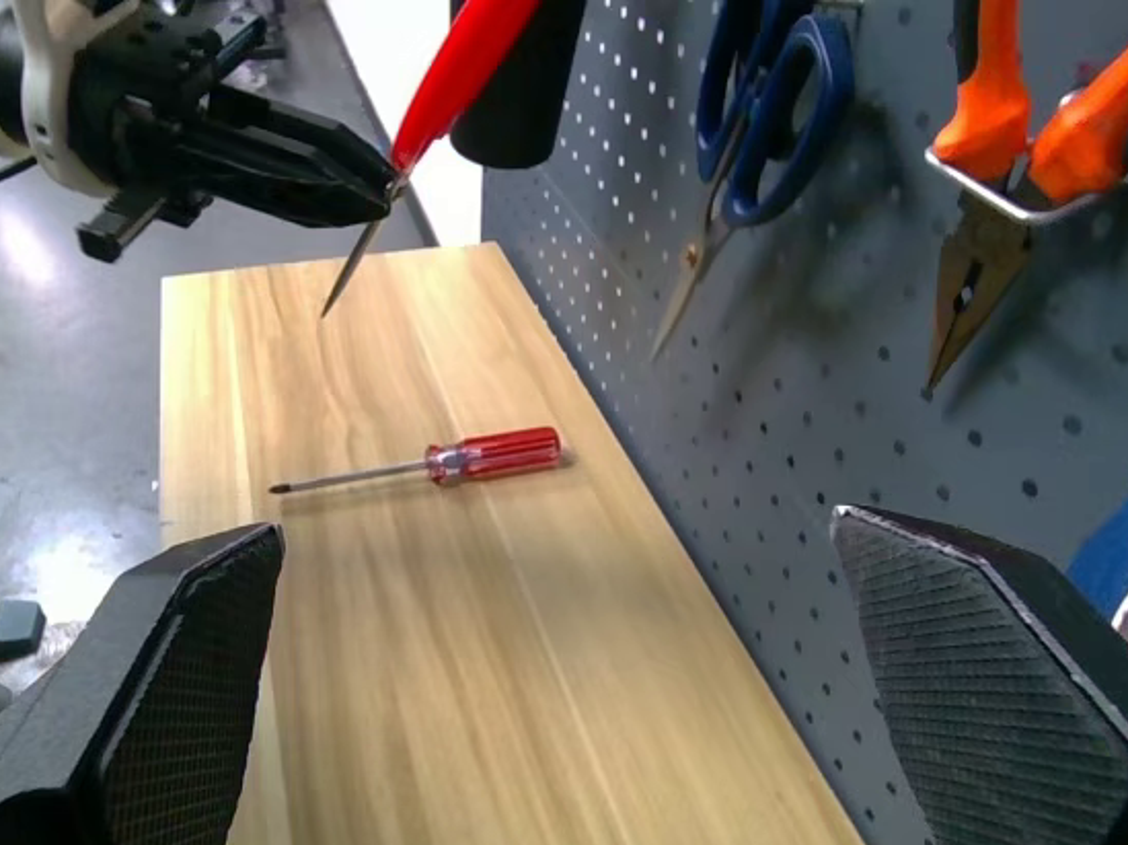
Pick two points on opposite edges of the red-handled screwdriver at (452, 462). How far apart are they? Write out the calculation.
Physical span ≈ 18.0 cm
Opposite edges: (270, 490), (560, 446)
Span in the image = sqrt((560 - 270)^2 + (490 - 446)^2) = 293 px
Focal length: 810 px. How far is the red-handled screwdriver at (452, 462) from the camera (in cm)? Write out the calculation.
Depth = focal length * physical span / span in the image = 810 * 18.0 / 293 = 49.8 cm
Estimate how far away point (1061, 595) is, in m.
0.072
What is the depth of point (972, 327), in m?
0.223
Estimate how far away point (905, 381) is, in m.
0.266
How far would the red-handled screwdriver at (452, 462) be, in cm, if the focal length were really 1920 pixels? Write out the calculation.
Depth = focal length * physical span / span in the image = 1920 * 18.0 / 293 = 118.0 cm
